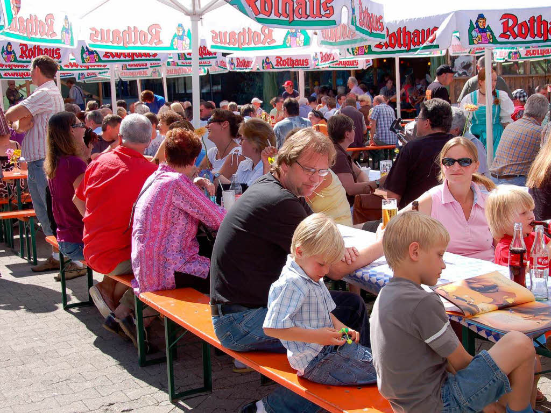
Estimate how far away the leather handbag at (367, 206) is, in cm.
510.2
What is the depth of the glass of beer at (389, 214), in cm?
340.0
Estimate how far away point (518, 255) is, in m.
2.75
